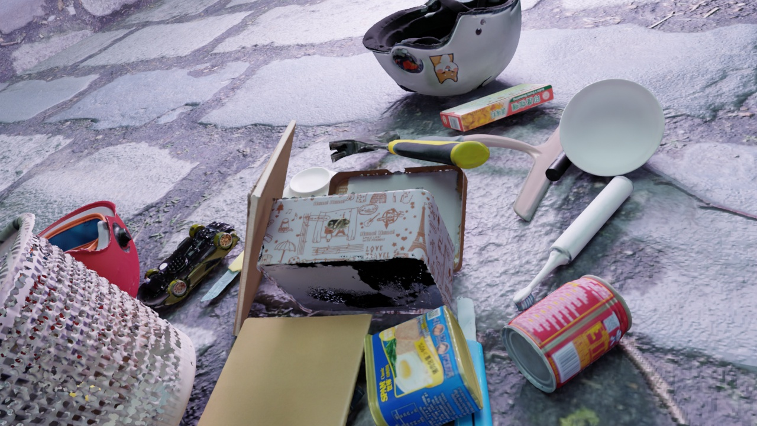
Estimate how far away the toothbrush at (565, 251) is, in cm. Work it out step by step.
Edges: (628, 178), (516, 305)
Actual span across the view ≈ 18.3 cm
Span in pixels = √((628 - 516)² + (305 - 178)²) = 169 px
Focal length ≈ 540 px
Distance from the camera = focal length · actual span / span in pixels = 540 · 18.3 / 169 = 58.5 cm
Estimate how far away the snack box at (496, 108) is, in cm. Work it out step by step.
Edges: (443, 125), (551, 87)
Actual span across the view ≈ 17.7 cm
Span in pixels = √((551 - 443)² + (125 - 87)²) = 114 px
Distance from the camera = focal length · actual span / span in pixels = 540 · 17.7 / 114 = 83.8 cm
